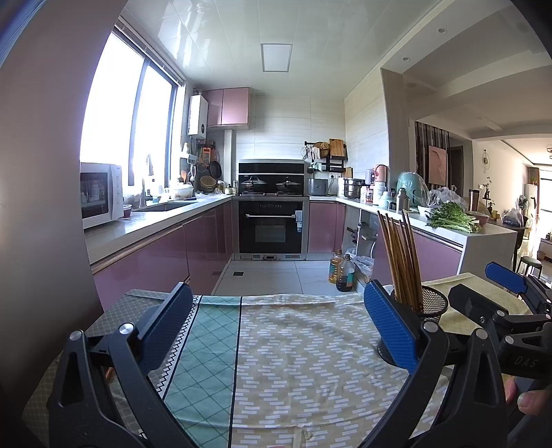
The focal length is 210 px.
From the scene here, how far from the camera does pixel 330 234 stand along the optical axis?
2.554 meters

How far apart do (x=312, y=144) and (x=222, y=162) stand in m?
1.295

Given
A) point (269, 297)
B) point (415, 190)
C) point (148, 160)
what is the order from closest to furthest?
point (269, 297) < point (148, 160) < point (415, 190)

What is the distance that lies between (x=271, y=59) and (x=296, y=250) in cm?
223.1

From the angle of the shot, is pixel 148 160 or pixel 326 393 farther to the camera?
pixel 148 160

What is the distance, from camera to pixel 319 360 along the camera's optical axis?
25.1 centimetres

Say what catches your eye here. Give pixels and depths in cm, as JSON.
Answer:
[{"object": "cup", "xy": [431, 307], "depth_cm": 22.2}, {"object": "oven", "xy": [270, 224], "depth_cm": 251.3}, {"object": "cloth", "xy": [293, 362], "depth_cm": 24.8}]

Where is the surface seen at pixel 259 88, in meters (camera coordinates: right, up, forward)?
(-0.247, 1.855, 2.493)

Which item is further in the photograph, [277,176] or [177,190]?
[277,176]

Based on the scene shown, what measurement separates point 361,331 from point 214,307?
27.2 centimetres

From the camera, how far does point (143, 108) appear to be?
57.47 inches

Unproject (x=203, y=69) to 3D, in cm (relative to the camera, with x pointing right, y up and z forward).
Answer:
(-84.8, 175.3, 184.1)

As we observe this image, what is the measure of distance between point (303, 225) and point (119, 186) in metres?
2.044

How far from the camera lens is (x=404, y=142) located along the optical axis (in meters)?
1.697

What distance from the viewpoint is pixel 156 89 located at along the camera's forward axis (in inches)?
62.79

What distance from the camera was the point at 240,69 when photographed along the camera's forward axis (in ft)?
6.430

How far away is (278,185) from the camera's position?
2593 millimetres

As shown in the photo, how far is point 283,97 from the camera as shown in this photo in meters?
2.730
